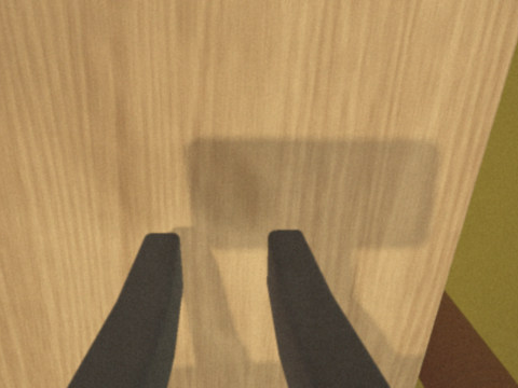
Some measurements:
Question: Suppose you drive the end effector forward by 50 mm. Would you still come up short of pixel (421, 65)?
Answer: no

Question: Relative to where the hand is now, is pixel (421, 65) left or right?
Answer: right

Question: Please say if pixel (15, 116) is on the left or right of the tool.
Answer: left

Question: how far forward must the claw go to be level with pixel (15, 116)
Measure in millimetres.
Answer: roughly 21 mm

